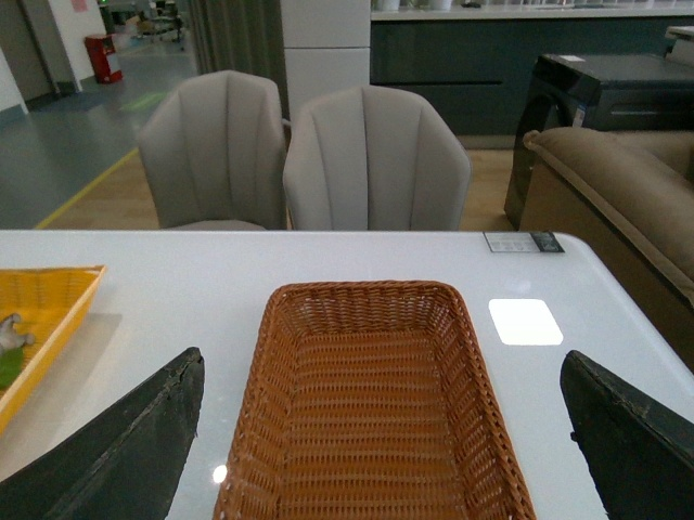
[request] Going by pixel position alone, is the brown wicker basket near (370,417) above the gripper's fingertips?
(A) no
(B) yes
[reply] (A) no
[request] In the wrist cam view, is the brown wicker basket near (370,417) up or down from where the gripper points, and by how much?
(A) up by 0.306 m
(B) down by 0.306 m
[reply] (B) down by 0.306 m
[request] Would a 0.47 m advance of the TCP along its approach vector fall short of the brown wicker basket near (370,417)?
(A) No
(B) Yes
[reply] (A) No
